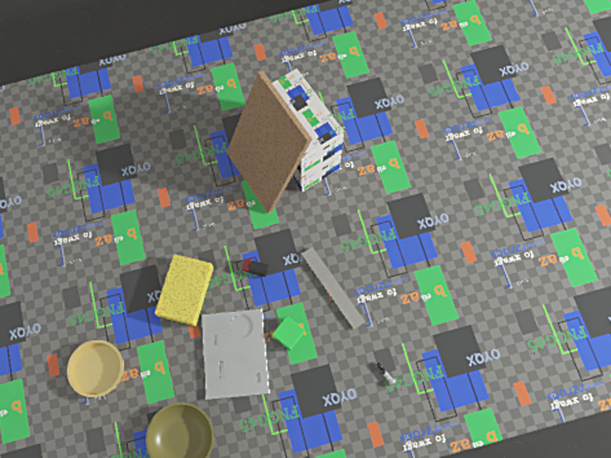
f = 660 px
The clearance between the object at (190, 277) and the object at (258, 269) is 1.8 inches.
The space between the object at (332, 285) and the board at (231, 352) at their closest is 3.9 inches.
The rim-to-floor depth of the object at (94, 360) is 0.6 inches.
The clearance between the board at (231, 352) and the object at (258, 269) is 1.9 inches.
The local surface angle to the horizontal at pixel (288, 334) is 1 deg.
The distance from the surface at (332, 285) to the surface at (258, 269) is 4.6 inches.
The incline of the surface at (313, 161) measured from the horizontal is 90 deg.
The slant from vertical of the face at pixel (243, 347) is 90 deg.
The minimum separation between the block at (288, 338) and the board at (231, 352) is 0.5 inches.
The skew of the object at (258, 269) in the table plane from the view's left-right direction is 16 deg.
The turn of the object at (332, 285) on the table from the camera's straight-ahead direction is 34 deg.
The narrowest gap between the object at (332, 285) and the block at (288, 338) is 2.5 inches.
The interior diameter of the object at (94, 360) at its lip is 3.0 inches.
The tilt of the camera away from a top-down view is 18 deg.
